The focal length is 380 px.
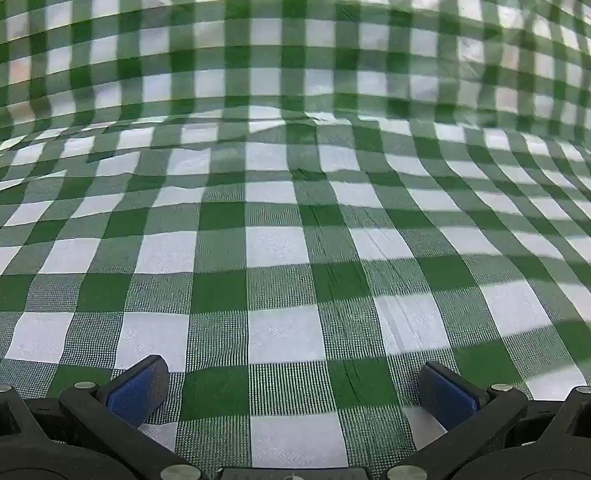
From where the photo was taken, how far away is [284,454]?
129 mm

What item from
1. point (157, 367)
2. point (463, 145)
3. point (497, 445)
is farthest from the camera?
point (463, 145)

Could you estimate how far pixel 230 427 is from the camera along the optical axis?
5.42 inches

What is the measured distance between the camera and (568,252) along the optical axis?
9.66 inches

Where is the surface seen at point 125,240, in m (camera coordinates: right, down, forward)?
(-0.106, -0.001, 0.224)

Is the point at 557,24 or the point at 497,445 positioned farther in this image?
the point at 557,24

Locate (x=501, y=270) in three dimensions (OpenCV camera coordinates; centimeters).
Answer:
(12.9, 1.7, 21.5)

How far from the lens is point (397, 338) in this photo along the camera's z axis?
0.17m

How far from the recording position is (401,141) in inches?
13.70

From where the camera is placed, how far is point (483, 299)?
19.4 centimetres

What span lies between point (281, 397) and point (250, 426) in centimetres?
1.9

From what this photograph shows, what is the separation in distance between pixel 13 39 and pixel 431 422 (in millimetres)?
557

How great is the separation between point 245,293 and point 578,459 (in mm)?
168

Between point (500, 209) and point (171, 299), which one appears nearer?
point (171, 299)

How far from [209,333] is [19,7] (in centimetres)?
46.8

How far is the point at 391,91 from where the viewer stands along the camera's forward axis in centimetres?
41.7

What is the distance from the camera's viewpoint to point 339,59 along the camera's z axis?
0.40 m

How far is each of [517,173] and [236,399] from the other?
1.151ft

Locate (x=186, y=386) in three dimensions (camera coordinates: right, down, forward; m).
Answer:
(-0.047, 0.062, 0.152)

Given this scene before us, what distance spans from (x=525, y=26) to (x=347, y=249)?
0.43m

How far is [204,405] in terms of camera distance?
0.476 feet

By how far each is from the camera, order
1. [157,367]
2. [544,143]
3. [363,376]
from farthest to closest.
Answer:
1. [544,143]
2. [363,376]
3. [157,367]

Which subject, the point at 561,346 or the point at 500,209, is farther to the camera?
the point at 500,209
